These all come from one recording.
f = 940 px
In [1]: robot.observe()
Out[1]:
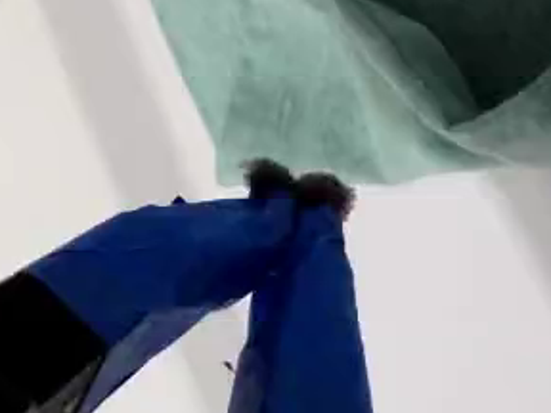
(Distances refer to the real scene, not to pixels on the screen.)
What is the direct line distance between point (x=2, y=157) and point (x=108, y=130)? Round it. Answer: about 2in
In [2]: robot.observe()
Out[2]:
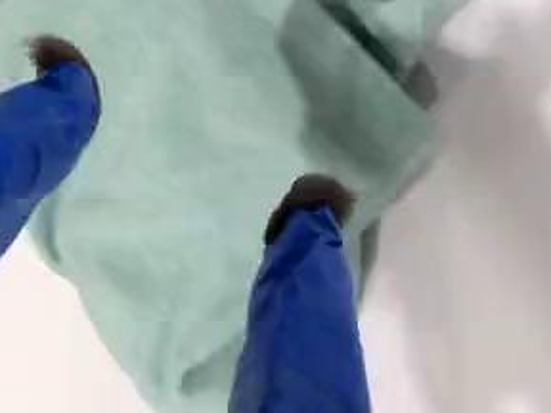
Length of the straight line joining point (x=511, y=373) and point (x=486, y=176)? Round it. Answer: about 2in
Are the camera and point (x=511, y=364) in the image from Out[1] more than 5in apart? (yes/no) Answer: yes
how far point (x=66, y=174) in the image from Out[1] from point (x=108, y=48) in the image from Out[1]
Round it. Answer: about 2in
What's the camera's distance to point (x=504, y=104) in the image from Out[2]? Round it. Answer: about 10in
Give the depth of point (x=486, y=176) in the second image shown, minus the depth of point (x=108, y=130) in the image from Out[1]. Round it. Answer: -2in
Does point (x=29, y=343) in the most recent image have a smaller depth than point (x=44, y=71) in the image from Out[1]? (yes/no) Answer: no
